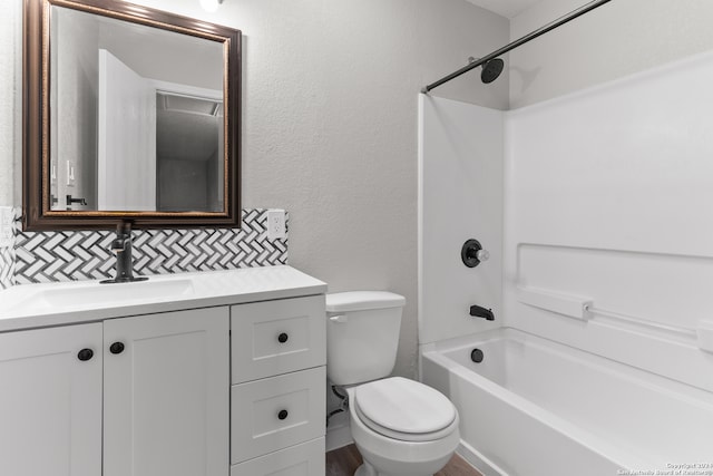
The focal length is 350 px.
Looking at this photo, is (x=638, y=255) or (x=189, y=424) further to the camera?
(x=638, y=255)

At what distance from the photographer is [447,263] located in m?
2.14

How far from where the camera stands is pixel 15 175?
120cm

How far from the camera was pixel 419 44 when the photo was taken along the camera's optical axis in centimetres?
204

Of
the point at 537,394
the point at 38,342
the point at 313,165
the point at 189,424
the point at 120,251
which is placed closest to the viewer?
the point at 38,342

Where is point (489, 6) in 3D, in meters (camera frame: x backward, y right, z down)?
(-2.26, 0.85, -1.48)

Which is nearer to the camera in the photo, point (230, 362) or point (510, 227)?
point (230, 362)

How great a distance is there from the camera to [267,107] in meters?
1.60

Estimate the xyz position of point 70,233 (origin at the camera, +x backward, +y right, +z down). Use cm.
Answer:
(-128, -103, -2)

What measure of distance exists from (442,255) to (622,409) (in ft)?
3.70

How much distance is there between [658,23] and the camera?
170cm

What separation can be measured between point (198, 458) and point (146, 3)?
1.64 m

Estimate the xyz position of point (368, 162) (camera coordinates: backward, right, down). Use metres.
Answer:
(-1.88, 0.06, -0.40)

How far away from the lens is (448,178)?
2119mm

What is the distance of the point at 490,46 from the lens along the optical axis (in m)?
2.33

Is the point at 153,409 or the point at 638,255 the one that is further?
the point at 638,255

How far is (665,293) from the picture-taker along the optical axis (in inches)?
64.5

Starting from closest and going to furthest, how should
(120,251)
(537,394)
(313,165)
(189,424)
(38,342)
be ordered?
(38,342)
(189,424)
(120,251)
(313,165)
(537,394)

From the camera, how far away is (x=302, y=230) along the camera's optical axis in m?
1.70

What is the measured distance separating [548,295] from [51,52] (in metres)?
2.57

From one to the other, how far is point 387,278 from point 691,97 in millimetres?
1586

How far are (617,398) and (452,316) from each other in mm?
868

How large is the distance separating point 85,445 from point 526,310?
223 cm
